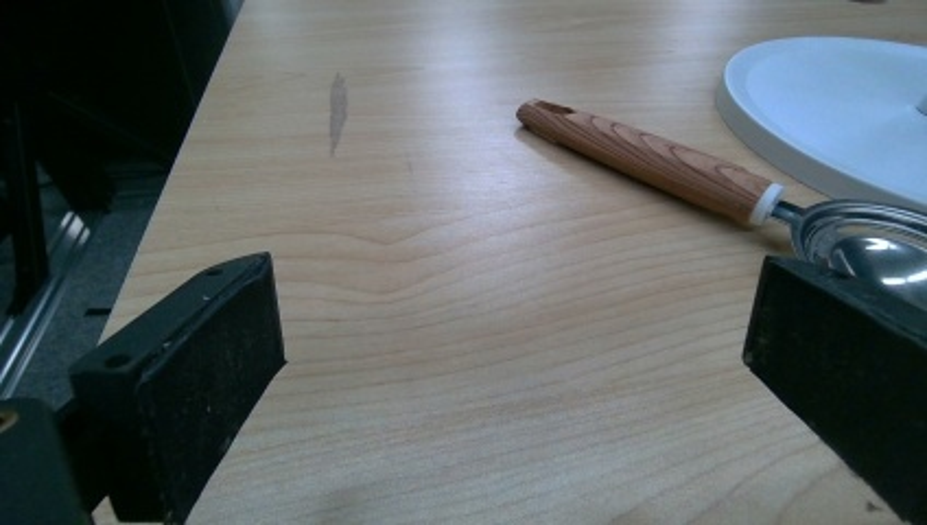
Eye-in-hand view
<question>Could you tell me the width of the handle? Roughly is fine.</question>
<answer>2 cm.</answer>
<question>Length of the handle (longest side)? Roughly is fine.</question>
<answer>12 cm.</answer>
